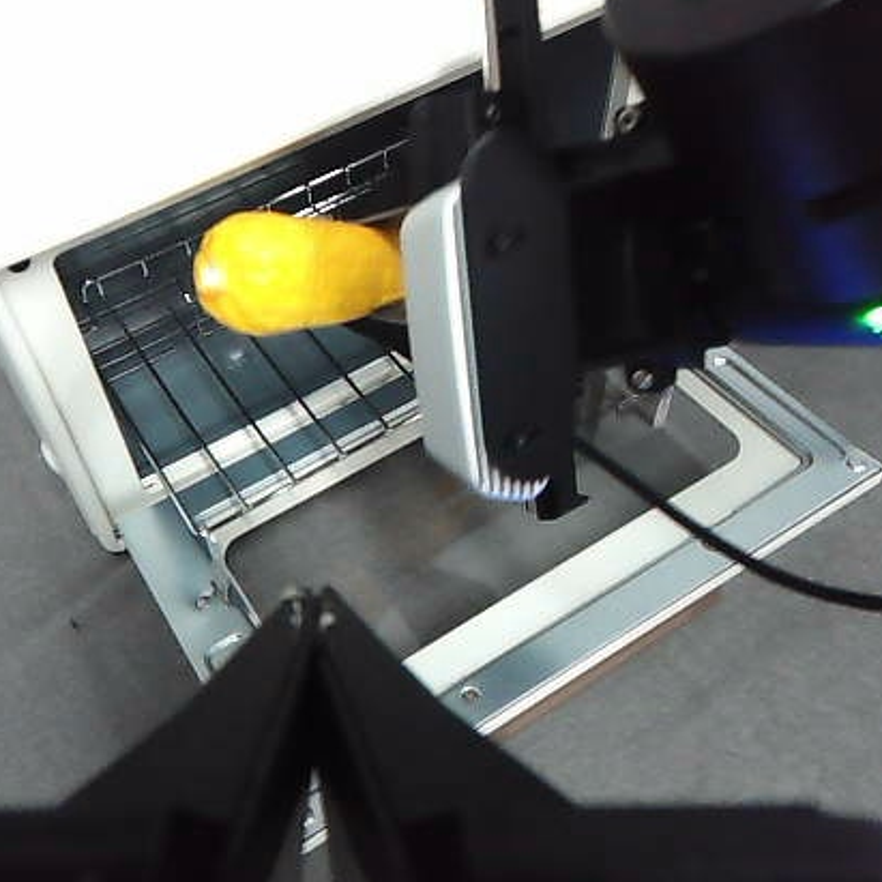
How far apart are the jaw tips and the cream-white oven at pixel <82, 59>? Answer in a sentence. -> The separation between the fingertips and the cream-white oven at pixel <82, 59> measures 11.9 inches.
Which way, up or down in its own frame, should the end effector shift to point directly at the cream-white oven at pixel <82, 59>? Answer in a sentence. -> In the gripper frame, pointing straight at the cream-white oven at pixel <82, 59> requires the gripper to move up.
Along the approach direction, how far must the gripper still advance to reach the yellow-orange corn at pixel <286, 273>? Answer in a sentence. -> Measured along the approach axis, the fingertips are short of the yellow-orange corn at pixel <286, 273> by 7.8 inches.
